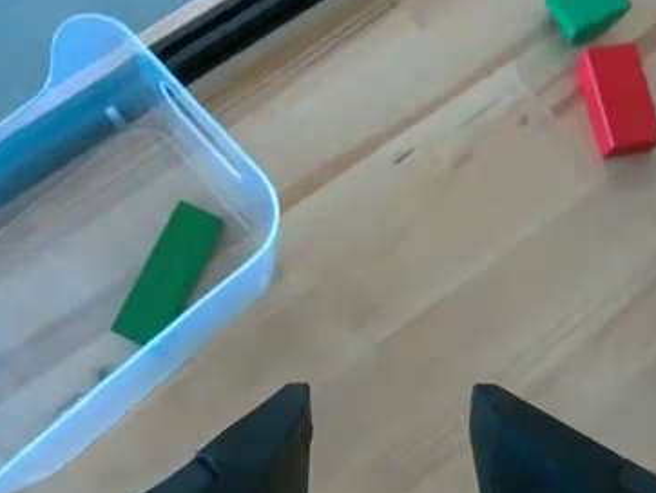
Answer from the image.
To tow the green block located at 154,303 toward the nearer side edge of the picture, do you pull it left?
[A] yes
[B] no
A
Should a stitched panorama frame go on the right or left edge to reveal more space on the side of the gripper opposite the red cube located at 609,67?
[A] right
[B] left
B
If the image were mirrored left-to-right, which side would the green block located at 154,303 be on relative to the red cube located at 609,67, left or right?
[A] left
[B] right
B
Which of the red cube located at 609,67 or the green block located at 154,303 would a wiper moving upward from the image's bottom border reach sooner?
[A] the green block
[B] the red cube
A
